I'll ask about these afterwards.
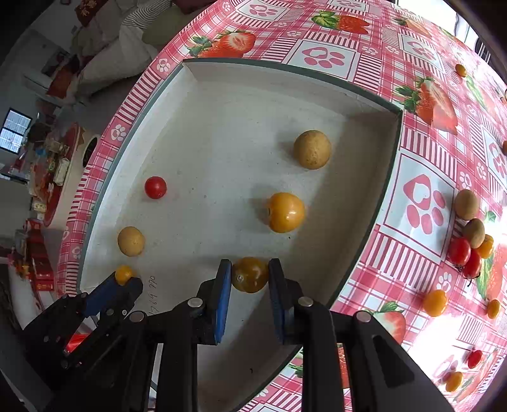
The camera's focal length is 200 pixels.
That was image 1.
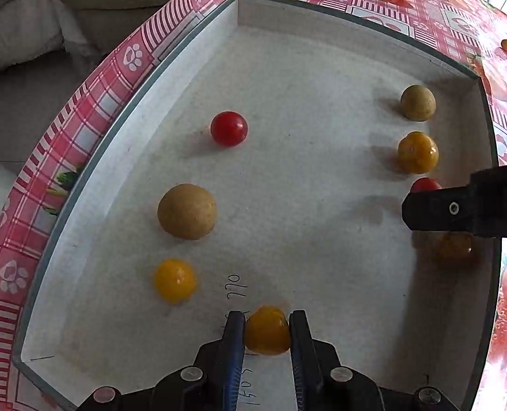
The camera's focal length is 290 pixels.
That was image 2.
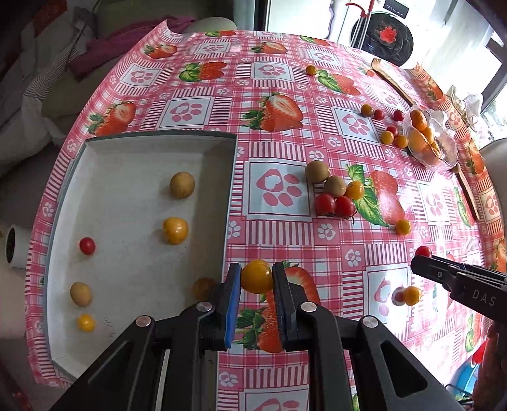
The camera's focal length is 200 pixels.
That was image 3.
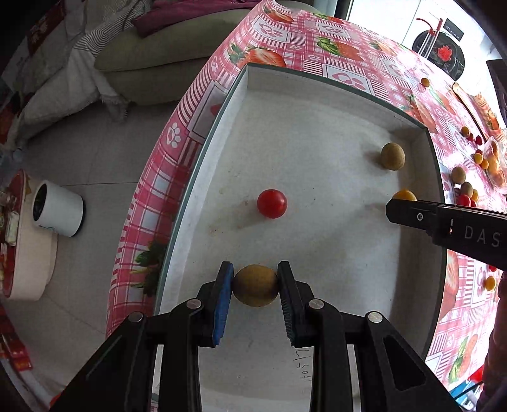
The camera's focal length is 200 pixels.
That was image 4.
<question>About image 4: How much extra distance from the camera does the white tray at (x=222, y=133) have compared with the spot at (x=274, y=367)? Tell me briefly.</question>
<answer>Just about 32mm.</answer>
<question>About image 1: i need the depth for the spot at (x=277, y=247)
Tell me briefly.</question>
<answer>Estimated at 130mm.</answer>
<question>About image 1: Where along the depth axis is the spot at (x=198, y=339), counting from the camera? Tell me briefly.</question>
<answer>That's 63mm.</answer>
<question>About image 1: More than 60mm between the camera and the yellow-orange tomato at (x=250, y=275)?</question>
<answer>yep</answer>
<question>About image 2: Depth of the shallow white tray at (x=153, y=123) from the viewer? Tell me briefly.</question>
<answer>Close to 168mm.</answer>
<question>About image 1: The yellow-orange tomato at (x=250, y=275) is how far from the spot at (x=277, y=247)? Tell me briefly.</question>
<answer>Approximately 31mm.</answer>
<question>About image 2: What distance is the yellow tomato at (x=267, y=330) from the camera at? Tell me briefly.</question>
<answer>Approximately 107mm.</answer>
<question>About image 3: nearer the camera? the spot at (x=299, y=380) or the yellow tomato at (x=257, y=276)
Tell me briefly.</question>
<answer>The yellow tomato at (x=257, y=276).</answer>
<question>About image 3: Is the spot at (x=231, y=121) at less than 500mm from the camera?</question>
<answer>yep</answer>
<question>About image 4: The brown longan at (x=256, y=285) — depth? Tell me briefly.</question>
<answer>About 105mm from the camera.</answer>
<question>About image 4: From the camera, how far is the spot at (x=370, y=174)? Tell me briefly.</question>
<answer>Approximately 153mm.</answer>
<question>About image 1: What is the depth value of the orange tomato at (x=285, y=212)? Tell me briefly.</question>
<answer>It's about 110mm away.</answer>
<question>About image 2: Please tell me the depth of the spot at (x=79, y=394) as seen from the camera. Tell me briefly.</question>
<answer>97mm, roughly.</answer>
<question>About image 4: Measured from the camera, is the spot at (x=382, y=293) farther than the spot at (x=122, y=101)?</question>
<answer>nope</answer>
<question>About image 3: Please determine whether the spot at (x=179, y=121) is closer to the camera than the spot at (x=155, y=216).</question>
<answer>nope</answer>
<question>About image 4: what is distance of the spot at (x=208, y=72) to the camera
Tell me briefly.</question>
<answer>Roughly 140mm from the viewpoint.</answer>
